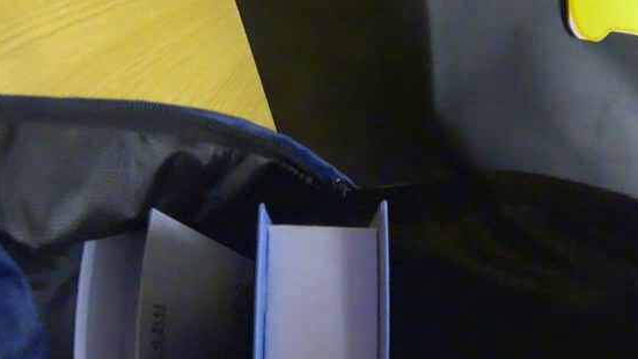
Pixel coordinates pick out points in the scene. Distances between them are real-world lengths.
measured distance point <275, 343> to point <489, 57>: 35.2 cm
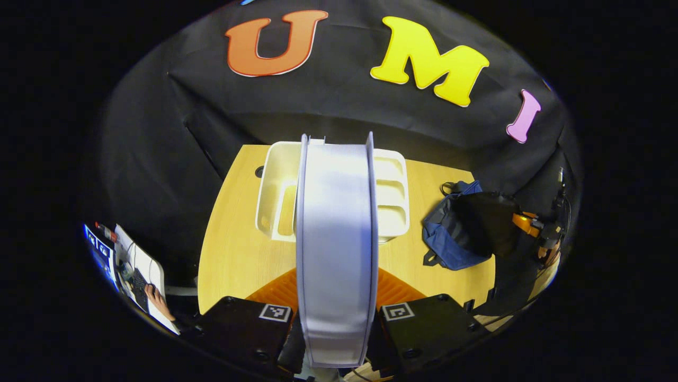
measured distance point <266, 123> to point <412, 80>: 47.2 cm
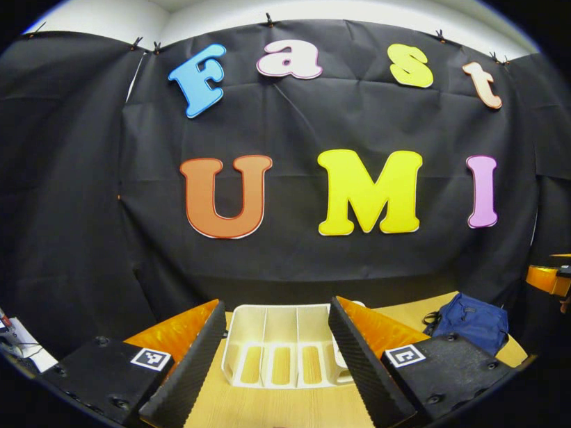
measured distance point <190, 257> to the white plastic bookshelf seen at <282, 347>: 41.6 cm
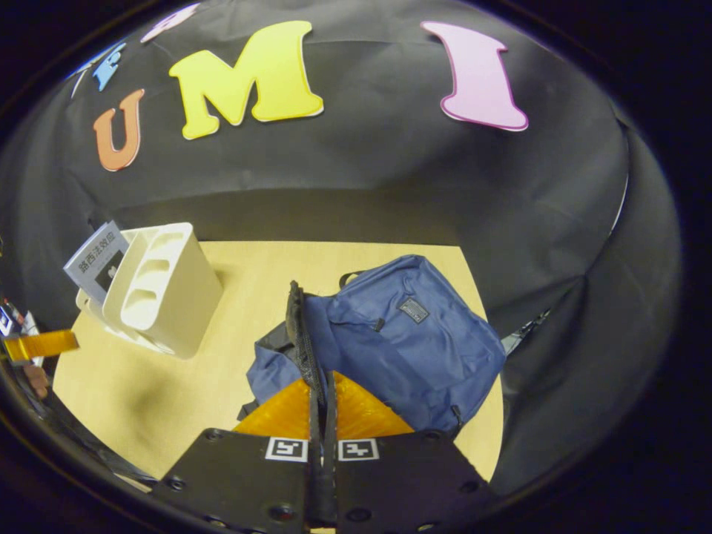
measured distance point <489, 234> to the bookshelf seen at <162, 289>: 66.9 cm
